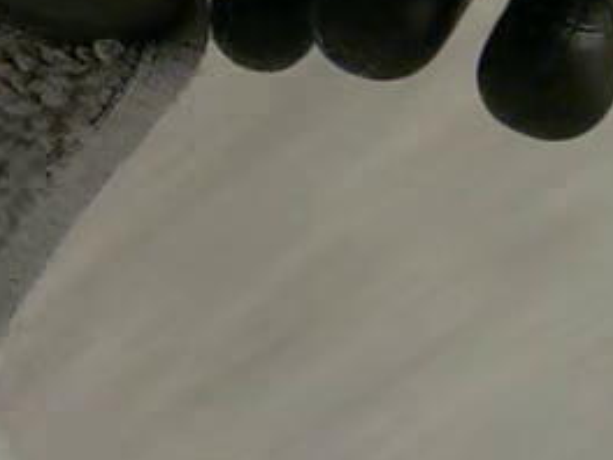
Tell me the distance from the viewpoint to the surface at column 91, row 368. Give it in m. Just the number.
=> 0.612
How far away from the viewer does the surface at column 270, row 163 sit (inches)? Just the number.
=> 24.0
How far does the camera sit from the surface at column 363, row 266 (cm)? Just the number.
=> 58.8
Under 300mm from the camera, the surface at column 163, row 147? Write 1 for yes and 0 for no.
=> 0
